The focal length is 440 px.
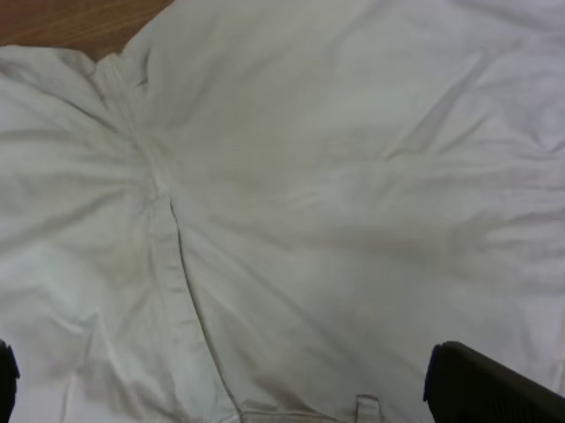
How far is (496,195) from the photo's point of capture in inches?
12.50

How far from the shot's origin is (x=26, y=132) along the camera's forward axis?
1.068 feet

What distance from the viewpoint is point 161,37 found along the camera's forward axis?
1.125ft

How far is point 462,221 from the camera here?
314 millimetres

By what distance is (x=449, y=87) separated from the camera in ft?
1.077

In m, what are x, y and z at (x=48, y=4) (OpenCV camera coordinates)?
(-0.199, -0.177, 0.348)

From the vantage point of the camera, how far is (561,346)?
0.984 ft

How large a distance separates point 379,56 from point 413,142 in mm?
70

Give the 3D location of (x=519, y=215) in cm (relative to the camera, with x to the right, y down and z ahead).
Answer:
(15.4, 0.2, 31.4)

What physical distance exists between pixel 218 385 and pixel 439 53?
0.281 metres

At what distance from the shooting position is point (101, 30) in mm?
344

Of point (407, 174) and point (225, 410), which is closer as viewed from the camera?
point (225, 410)

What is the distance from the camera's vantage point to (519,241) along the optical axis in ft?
1.016

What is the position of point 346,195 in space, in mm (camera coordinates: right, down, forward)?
(44, -12, 320)

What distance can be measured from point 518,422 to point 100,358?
0.927 feet

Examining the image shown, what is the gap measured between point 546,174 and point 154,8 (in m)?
0.315

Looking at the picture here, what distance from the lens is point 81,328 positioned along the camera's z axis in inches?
11.72

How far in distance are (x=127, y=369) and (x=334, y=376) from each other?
0.139 metres

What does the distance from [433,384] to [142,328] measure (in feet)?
0.791

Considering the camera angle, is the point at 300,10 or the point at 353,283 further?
the point at 300,10
